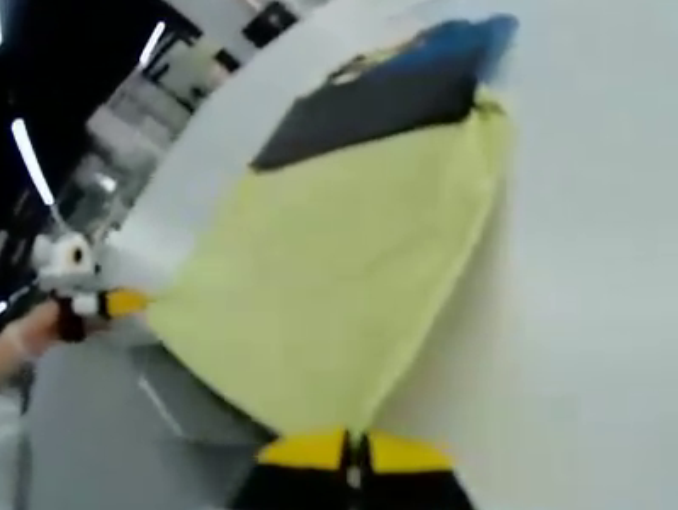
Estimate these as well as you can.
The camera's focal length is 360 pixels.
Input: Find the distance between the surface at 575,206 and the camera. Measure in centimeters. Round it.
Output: roughly 15 cm
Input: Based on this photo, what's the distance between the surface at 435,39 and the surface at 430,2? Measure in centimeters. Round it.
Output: roughly 21 cm
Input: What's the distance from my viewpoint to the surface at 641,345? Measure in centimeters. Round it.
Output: roughly 10 cm
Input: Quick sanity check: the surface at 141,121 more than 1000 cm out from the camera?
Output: no
